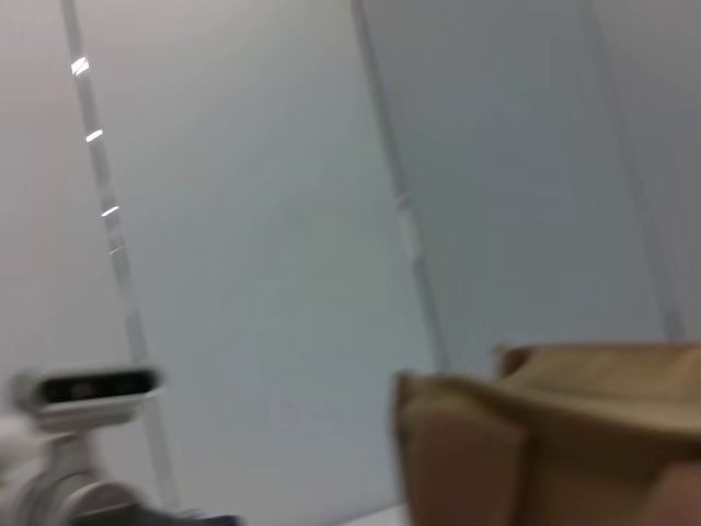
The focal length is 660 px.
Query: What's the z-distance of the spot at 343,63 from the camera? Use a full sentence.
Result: The spot at 343,63 has a depth from the camera of 0.996 m.
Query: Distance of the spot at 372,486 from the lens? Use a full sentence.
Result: Relative to the camera, the spot at 372,486 sits at a depth of 0.937 m.
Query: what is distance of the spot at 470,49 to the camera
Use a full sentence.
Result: The distance between the lens and the spot at 470,49 is 0.836 m.
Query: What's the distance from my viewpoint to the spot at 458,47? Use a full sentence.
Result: The distance from the camera to the spot at 458,47 is 0.852 m.
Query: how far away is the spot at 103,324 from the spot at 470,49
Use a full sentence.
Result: Measured in 3D, the distance from the spot at 470,49 to the spot at 103,324 is 0.578 m.
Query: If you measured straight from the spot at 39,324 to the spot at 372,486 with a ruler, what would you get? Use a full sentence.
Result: The actual distance between the spot at 39,324 and the spot at 372,486 is close to 0.489 m.
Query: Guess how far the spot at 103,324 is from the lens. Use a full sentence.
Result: The spot at 103,324 is at a depth of 0.847 m.
